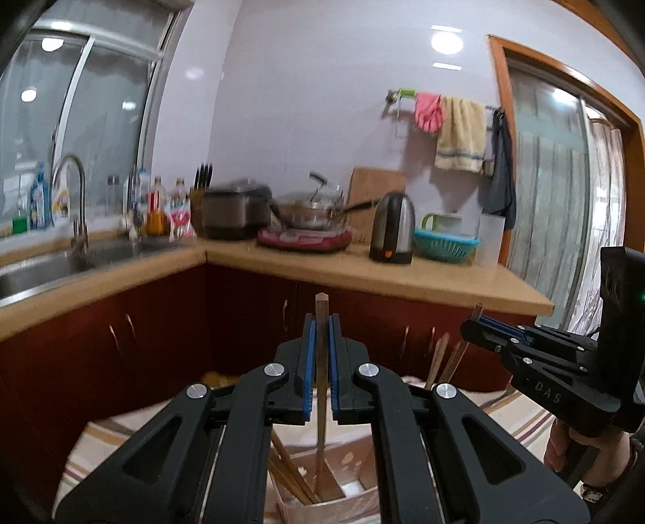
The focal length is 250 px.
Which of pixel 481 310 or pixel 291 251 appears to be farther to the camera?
pixel 291 251

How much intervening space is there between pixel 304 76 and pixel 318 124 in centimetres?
33.8

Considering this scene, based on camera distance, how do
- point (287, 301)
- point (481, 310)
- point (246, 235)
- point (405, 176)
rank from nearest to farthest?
point (481, 310), point (287, 301), point (246, 235), point (405, 176)

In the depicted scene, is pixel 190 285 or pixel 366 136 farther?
pixel 366 136

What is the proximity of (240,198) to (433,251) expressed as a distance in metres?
0.759

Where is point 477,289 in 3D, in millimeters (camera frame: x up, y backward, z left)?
(-78, -586, -427)

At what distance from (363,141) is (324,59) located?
0.581 m

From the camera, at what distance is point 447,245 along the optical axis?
819 mm

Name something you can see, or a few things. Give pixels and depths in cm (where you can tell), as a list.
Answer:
- kettle (393, 227): 73.6 cm
- blue basket (445, 244): 81.8 cm
- tan L-shaped counter (403, 277): 65.3 cm
- clear plastic holder (355, 487)
- brown chopstick (321, 423)

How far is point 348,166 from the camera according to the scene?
1.149 metres

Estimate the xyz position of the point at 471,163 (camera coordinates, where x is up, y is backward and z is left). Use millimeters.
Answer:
(417, -875, -640)

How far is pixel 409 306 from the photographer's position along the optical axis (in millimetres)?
618

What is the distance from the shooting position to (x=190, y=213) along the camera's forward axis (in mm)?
1008

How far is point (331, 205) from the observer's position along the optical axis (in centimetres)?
86.1

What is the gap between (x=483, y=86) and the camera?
0.825m

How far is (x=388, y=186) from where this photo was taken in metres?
1.080

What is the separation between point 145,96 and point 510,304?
1.933 m

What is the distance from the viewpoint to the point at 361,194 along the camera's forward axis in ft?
3.693
